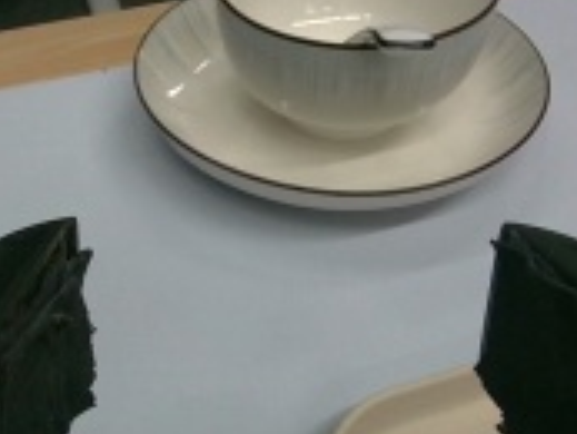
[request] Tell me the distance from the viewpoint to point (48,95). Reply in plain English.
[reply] In this image, the depth of point (48,95) is roughly 14.2 in.
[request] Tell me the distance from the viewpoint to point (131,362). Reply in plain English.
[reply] In this image, the depth of point (131,362) is roughly 9.7 in.
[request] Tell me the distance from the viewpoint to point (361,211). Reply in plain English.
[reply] In this image, the depth of point (361,211) is roughly 12.1 in.
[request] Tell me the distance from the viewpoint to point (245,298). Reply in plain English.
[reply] In this image, the depth of point (245,298) is roughly 10.6 in.
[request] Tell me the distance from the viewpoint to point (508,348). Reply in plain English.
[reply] In this image, the depth of point (508,348) is roughly 3.9 in.
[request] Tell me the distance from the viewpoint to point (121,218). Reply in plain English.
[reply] In this image, the depth of point (121,218) is roughly 11.7 in.
